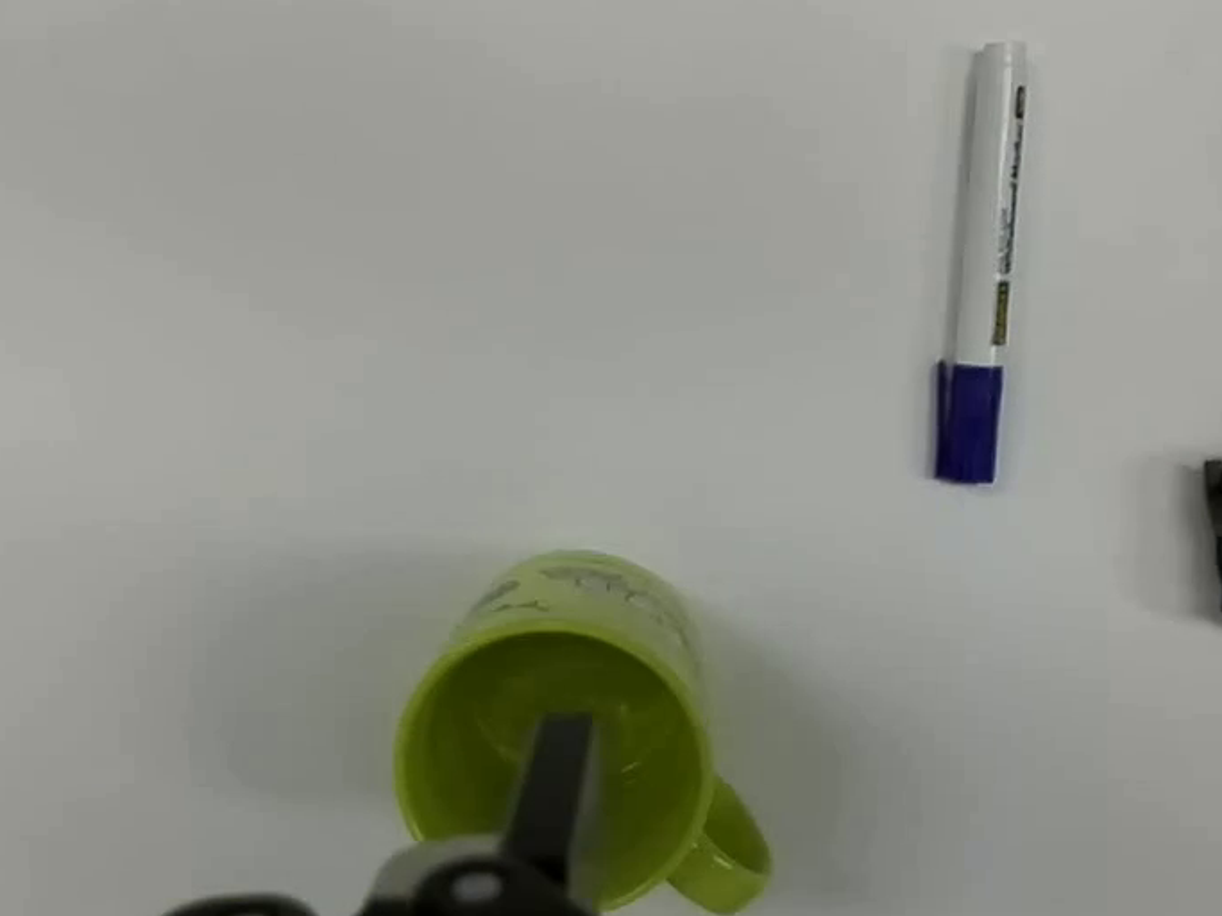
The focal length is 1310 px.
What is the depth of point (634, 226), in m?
0.408
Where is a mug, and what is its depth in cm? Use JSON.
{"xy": [585, 598], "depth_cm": 36.8}
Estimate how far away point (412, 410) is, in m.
0.420
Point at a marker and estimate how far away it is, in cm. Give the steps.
Pixel: (988, 222)
Edges: (961, 484), (997, 44)
Size in the image = sqrt((997 - 961)^2 + (484 - 44)^2) = 441 px
Physical size ≈ 13.4 cm
Depth = focal length * physical size / size in the image = 1310 * 13.4 / 441 = 39.8 cm
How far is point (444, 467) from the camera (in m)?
0.424
